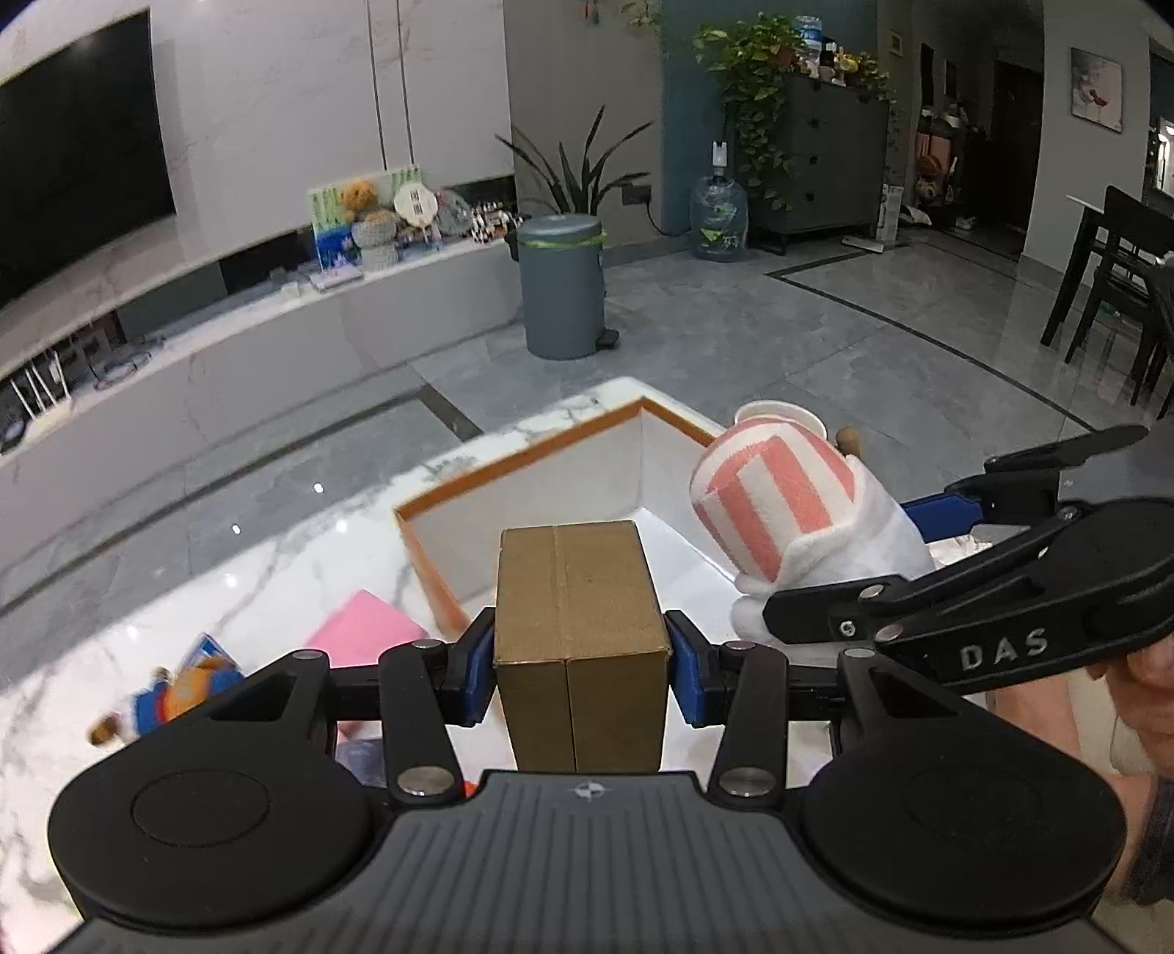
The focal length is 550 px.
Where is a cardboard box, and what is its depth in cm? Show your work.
Pixel: (580, 638)
Edge pixels: (495, 649), (668, 646)
Apparent size = √((668 - 495)² + (649 - 646)²) = 173 px
Actual size ≈ 3.7 cm
Distance = focal length × actual size / apparent size = 550 × 3.7 / 173 = 11.8 cm
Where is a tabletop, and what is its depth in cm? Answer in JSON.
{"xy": [219, 580], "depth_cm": 44.0}
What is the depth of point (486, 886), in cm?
4.4
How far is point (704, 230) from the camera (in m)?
2.251
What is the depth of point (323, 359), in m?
1.472
